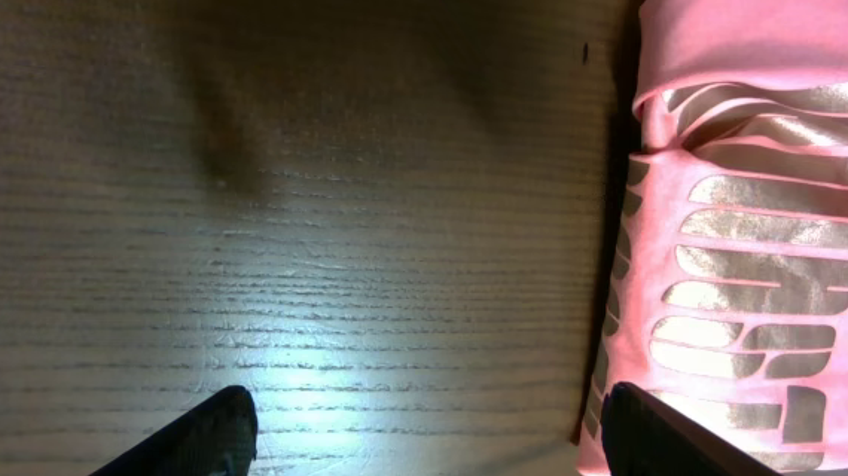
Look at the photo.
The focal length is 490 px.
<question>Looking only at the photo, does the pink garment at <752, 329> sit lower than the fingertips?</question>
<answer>no</answer>
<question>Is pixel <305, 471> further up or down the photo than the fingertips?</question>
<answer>down</answer>
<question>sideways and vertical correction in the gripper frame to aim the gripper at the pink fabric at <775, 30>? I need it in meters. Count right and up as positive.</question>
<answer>0.104, 0.065</answer>
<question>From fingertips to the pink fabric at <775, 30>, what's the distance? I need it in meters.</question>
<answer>0.150</answer>
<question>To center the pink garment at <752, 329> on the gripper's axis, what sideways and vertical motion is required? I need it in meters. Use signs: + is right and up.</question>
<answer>0.129, -0.044</answer>
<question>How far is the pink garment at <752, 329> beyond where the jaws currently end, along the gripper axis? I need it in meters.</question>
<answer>0.085</answer>
